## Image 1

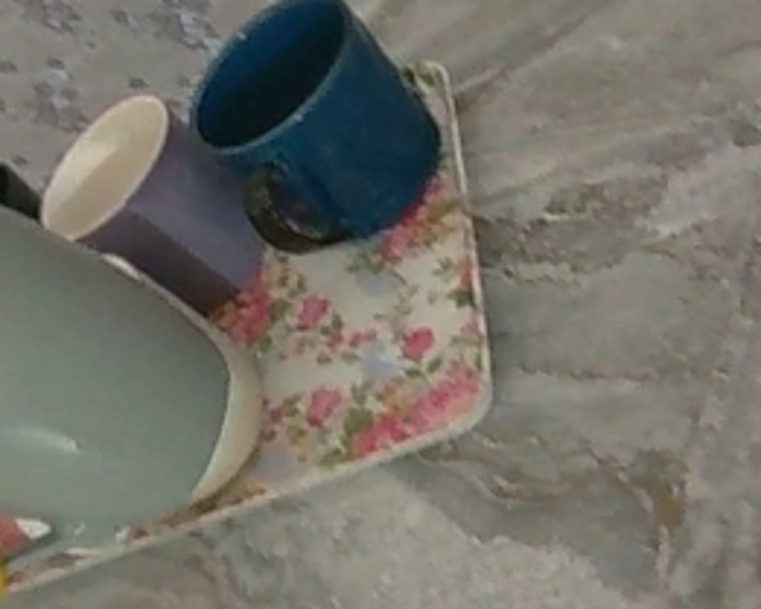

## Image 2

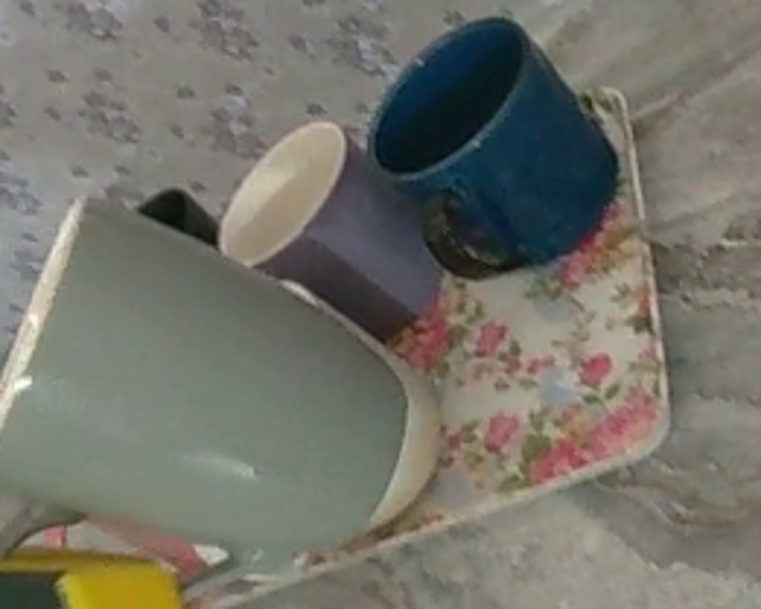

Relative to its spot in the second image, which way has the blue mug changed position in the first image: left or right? Left
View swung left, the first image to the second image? Yes
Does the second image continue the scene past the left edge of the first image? Yes
